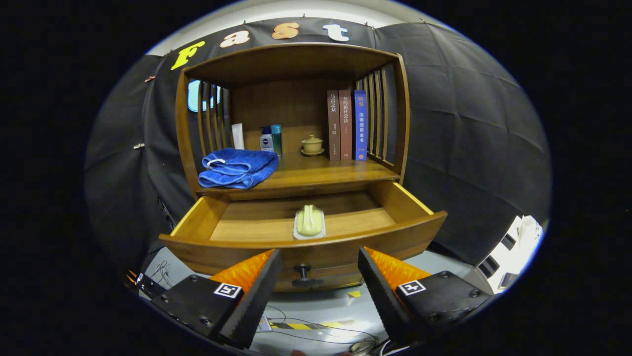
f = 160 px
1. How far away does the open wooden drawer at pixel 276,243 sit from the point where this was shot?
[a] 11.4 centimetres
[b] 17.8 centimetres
[b]
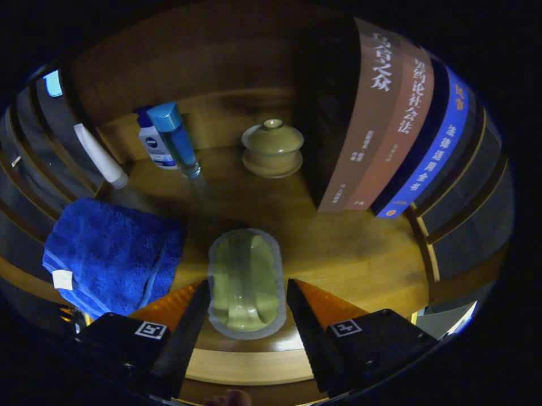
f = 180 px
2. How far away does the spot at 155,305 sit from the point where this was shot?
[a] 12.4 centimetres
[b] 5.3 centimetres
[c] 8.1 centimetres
[c]
